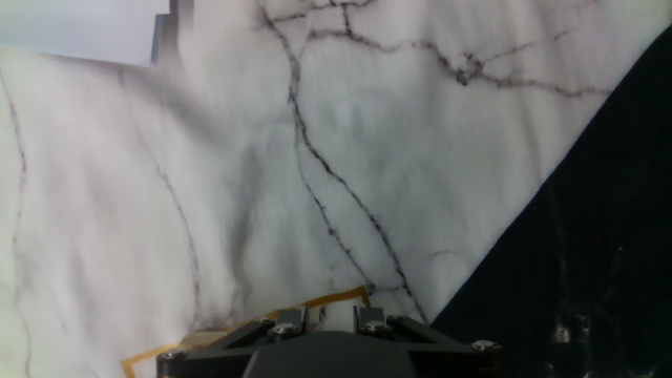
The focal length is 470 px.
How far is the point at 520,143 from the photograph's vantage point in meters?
0.31

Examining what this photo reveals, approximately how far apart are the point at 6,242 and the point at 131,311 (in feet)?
0.30

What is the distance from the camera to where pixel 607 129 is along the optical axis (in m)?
0.31

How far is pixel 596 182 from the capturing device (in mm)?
313

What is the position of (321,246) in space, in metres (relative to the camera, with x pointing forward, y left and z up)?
(0.314, 0.011, -0.041)

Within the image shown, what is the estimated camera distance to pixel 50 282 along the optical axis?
0.31 metres

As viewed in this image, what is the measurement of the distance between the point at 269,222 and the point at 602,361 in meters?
0.25

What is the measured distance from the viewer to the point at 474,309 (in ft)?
1.05

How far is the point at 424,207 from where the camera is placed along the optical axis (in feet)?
1.02

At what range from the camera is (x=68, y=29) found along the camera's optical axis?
0.28 metres

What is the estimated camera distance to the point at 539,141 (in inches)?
12.14

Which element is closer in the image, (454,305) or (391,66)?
(391,66)

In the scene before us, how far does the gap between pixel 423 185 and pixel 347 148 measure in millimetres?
56

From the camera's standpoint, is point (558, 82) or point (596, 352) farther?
point (596, 352)

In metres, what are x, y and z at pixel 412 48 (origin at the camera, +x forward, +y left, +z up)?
(0.299, -0.046, 0.085)

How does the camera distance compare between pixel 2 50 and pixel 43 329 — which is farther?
pixel 43 329

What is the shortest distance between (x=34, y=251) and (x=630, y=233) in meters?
0.39

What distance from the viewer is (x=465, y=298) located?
1.049ft

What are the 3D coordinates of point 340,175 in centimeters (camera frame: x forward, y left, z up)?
(30.8, -0.1, 0.6)

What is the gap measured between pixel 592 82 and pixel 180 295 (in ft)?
0.99

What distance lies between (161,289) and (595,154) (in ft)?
0.98
